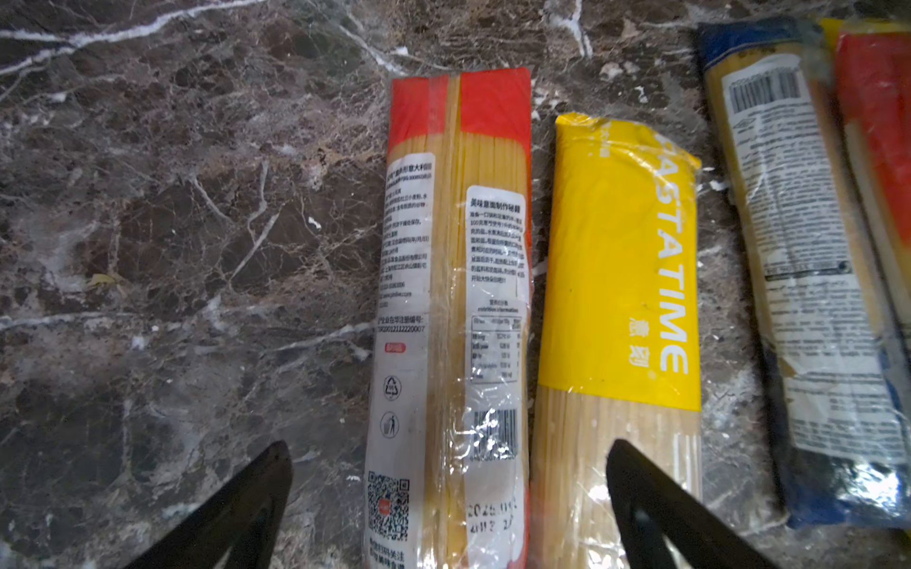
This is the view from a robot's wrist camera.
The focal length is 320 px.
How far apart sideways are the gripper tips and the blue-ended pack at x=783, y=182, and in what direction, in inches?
right 7.5 inches

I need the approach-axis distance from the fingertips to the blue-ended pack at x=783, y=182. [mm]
119 millimeters

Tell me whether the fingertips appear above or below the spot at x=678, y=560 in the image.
above

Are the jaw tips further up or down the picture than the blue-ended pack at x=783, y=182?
down

